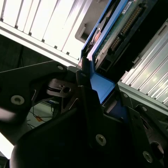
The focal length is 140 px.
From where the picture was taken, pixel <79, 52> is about 16.6 inches away.
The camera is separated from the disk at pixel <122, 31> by 4.5 inches.
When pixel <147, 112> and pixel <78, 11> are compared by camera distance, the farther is pixel <78, 11>.
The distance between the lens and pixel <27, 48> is 48.9 inches.
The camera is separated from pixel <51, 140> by 2.4 inches.
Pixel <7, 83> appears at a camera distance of 3.0 inches.
